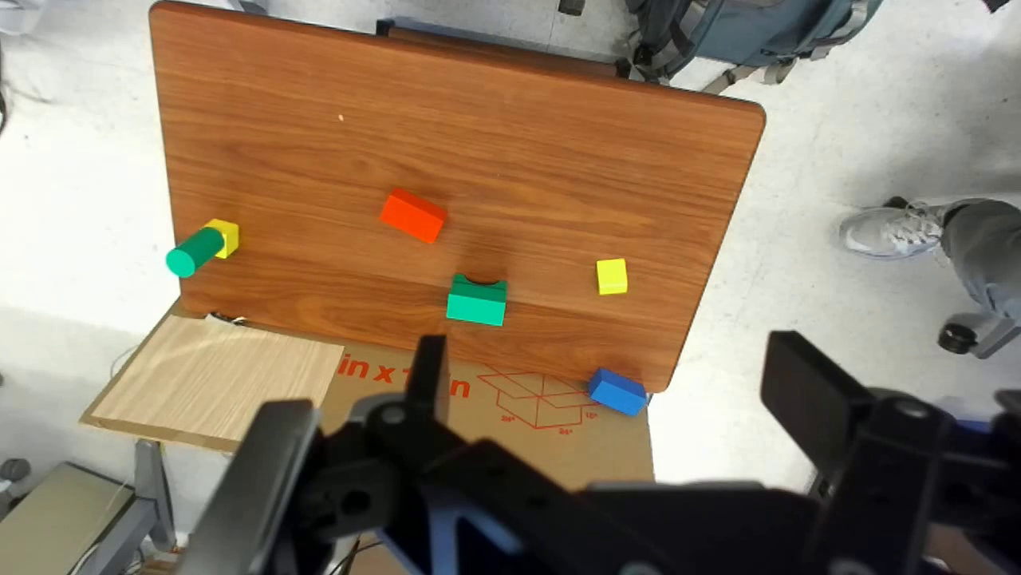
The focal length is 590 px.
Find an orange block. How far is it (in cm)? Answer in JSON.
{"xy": [412, 214], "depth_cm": 59.7}
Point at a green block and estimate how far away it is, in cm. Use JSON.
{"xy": [476, 302], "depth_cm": 59.9}
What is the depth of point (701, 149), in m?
0.563
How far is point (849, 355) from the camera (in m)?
1.471
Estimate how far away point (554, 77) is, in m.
0.551
